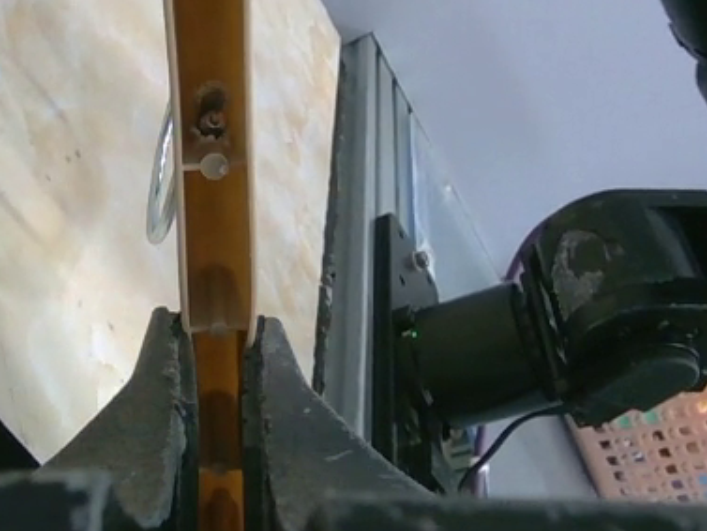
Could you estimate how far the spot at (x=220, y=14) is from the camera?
Roughly 10.2 centimeters.

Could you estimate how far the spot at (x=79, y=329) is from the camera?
Roughly 19.8 centimeters.

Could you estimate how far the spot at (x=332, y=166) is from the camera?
Roughly 45.5 centimeters.

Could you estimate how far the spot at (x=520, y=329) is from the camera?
Roughly 38.2 centimeters.

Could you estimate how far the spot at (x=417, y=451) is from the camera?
Roughly 38.1 centimeters.

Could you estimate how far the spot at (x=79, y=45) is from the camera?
Roughly 23.7 centimeters.

